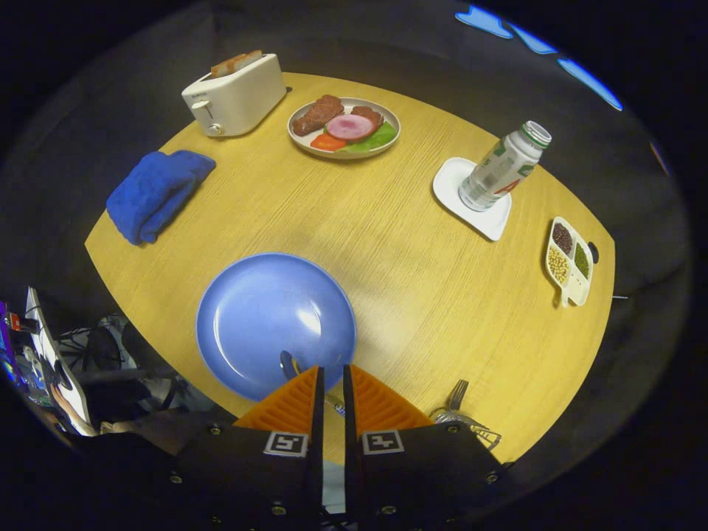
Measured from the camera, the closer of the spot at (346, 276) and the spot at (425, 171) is the spot at (346, 276).
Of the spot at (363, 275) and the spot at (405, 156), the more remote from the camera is the spot at (405, 156).
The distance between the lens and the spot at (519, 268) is 0.323 m.
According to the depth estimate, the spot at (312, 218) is 0.328 m from the camera.
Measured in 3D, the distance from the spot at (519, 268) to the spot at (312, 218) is 0.333 m.
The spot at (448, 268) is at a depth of 0.317 m.
